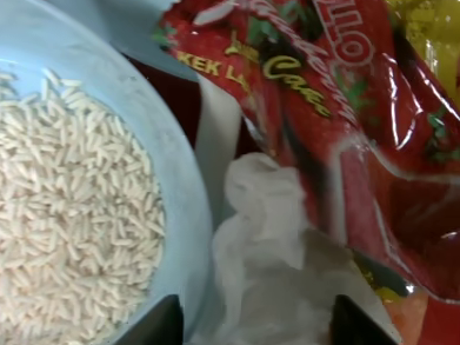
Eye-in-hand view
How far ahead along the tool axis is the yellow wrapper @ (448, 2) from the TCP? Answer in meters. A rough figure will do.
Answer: 0.04 m
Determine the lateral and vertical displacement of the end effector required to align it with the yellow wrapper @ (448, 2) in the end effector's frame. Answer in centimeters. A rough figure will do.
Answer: right 5 cm; up 7 cm
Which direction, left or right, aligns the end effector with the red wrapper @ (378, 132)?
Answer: right
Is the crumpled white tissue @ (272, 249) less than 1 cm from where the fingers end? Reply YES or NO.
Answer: NO
